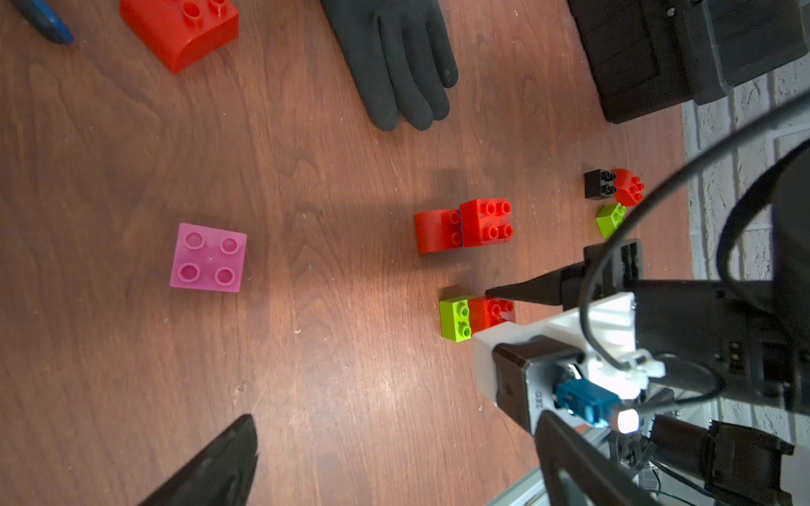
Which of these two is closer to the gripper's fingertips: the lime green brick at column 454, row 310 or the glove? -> the lime green brick
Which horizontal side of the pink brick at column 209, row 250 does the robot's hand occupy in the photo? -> right
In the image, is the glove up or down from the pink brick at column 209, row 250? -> up
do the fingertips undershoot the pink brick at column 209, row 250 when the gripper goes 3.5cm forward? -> yes
